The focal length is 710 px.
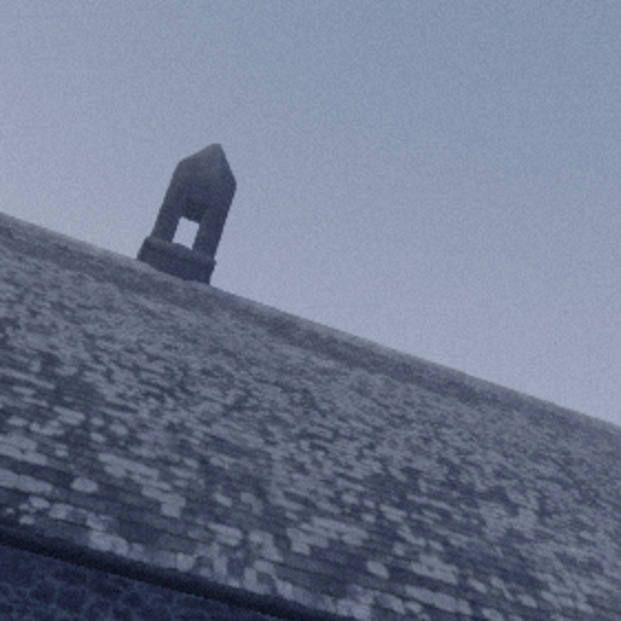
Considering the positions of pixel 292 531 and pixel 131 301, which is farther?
pixel 131 301

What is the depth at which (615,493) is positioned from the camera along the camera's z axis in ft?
54.4

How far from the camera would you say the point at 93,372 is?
12499 millimetres

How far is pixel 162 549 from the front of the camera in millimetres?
9560

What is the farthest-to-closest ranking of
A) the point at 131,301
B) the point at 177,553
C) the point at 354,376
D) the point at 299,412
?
1. the point at 354,376
2. the point at 131,301
3. the point at 299,412
4. the point at 177,553

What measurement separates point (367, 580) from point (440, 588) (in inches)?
50.3

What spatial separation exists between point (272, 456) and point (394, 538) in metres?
2.41

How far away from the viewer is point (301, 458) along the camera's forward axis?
12.8 m

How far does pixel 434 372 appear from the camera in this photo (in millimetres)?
18628

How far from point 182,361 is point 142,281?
3273mm

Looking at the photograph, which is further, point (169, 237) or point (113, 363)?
point (169, 237)

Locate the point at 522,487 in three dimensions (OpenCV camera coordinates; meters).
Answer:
(4.35, 3.59, 15.11)

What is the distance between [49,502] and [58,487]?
0.32m

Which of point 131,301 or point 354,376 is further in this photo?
point 354,376

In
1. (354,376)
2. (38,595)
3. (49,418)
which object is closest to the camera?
(38,595)

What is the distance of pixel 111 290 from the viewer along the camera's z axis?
1568 cm

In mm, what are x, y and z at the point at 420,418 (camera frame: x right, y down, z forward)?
(2440, 2368, 16179)

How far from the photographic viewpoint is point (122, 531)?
9.54 meters

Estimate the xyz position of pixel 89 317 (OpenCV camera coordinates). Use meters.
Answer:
(-4.47, 0.10, 14.19)

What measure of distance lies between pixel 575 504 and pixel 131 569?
392 inches

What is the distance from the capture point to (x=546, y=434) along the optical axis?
1816 cm

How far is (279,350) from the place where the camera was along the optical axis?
54.3 ft

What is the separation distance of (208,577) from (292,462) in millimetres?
3394
